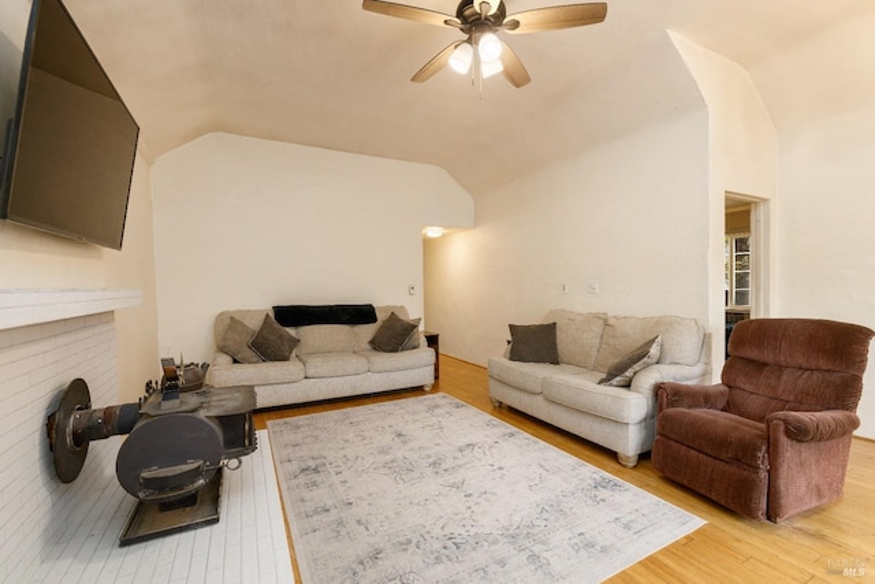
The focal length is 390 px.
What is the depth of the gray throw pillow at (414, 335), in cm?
470.7
